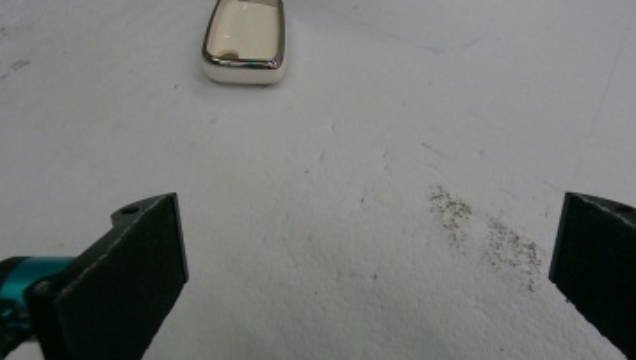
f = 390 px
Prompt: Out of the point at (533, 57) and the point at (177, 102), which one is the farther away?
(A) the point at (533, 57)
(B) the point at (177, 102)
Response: A

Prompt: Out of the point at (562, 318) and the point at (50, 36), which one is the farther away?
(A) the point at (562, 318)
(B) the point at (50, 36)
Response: B

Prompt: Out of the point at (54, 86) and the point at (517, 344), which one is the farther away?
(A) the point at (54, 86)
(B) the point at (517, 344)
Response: A

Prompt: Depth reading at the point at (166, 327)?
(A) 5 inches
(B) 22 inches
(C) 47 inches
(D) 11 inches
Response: A

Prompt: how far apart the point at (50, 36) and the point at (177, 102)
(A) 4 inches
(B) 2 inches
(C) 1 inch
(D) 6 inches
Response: A

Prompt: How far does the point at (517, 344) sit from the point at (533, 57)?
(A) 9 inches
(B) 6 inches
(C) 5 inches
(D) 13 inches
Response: B

